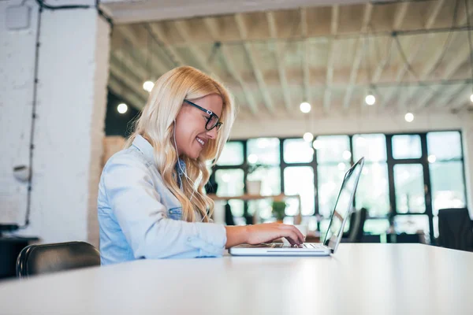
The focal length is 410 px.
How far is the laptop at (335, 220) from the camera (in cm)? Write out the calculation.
Edges: (229, 252), (364, 159)
Physical span ≈ 46.7 cm
Span in pixels = √((364 − 229)² + (252 − 159)²) = 164 px
Depth = focal length × physical span / span in pixels = 410 × 46.7 / 164 = 116.8 cm
